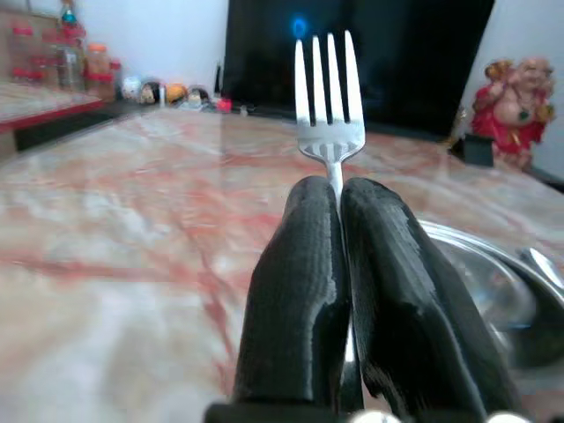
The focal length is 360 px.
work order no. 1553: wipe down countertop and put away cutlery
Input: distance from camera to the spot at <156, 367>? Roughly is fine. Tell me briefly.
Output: Close to 195 millimetres.
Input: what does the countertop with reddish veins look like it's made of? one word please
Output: marble
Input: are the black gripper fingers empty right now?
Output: no, they're holding something
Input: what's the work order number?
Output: no. 1553
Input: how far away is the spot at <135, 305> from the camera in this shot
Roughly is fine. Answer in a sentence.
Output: It's roughly 239 millimetres from the lens.
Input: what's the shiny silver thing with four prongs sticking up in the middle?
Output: a fork
